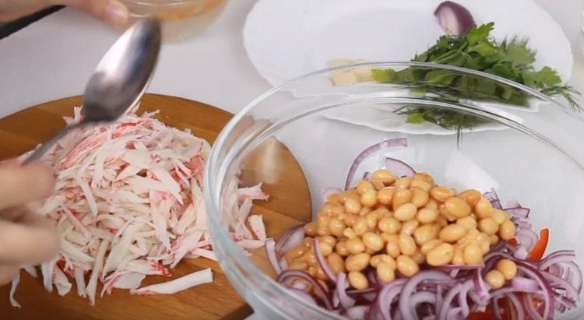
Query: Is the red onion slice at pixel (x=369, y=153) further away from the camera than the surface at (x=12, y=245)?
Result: Yes.
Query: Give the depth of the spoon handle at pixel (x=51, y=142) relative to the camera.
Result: 75.2 cm.
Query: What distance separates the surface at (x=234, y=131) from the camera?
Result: 76.3 cm.
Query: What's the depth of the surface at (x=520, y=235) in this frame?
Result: 74.2 cm.
